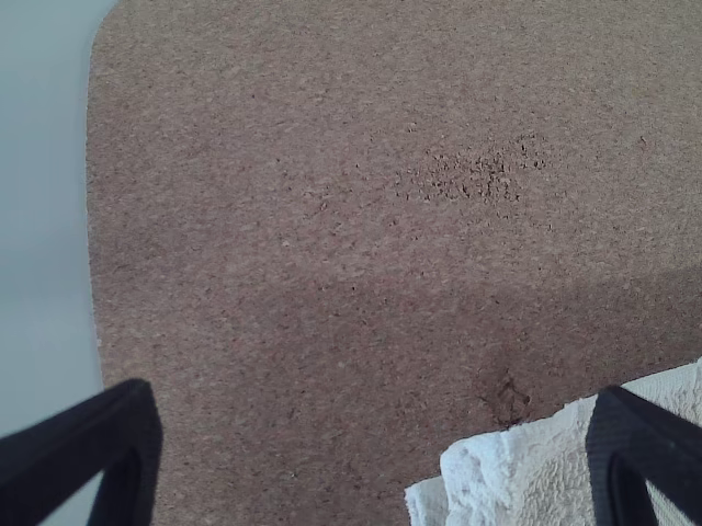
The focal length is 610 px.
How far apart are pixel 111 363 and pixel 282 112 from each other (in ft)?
0.320

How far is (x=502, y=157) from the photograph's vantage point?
7.39 inches

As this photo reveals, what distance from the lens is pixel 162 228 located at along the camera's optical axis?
7.06 inches

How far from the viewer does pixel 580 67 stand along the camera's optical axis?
0.650 ft

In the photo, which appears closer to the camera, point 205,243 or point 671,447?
point 671,447

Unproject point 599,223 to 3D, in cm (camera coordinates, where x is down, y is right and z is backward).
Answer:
(-1.6, 7.2, -18.4)

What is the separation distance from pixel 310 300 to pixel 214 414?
44 millimetres

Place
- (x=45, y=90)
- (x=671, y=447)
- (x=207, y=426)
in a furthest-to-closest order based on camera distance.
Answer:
(x=45, y=90) > (x=207, y=426) > (x=671, y=447)

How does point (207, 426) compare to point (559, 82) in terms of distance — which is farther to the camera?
point (559, 82)

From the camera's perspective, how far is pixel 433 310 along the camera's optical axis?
17.6 centimetres

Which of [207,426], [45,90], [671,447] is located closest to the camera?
[671,447]

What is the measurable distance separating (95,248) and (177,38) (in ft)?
0.269

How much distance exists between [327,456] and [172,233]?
3.24 inches

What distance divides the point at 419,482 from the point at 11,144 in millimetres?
190

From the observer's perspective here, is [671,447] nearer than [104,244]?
Yes

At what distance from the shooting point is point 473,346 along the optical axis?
0.174 meters

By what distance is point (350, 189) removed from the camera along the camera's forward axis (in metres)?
0.184

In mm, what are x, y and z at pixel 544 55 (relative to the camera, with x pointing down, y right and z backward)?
(-79, 60, -198)

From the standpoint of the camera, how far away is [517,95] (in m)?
0.193

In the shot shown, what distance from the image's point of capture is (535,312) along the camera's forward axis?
17.7 centimetres

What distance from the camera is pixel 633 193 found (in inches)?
7.37

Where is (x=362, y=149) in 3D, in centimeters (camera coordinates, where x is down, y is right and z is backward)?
(-3.9, -0.5, -18.7)

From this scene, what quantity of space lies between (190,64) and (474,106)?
10.0cm
